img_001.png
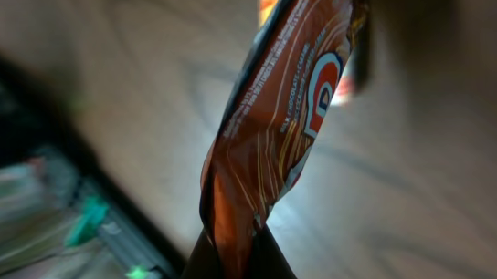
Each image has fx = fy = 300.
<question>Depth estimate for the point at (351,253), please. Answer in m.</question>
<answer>Around 0.226 meters.</answer>
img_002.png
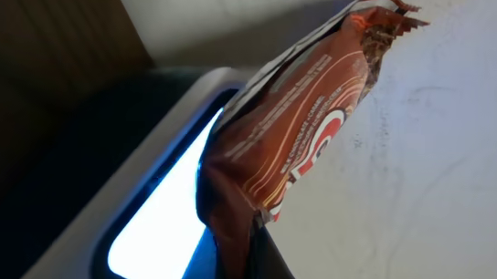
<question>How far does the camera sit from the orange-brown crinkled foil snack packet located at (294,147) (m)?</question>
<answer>Around 0.104 meters.</answer>
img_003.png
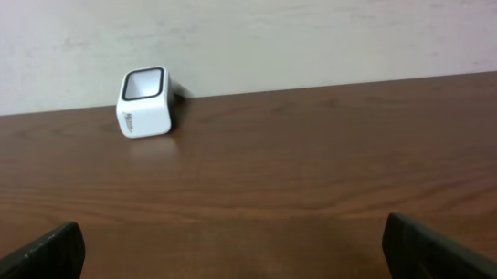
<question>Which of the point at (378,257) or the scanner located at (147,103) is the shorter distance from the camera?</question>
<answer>The point at (378,257).</answer>
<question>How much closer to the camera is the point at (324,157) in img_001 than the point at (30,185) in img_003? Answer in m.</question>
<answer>0.203 meters.</answer>
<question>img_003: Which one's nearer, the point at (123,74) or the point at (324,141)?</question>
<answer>The point at (324,141).</answer>
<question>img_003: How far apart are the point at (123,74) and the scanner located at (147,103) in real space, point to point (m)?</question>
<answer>Around 0.177 meters.</answer>
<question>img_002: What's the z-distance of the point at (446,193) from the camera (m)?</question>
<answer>Around 0.208 meters.</answer>
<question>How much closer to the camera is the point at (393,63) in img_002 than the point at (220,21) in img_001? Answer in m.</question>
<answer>0.072 meters.</answer>
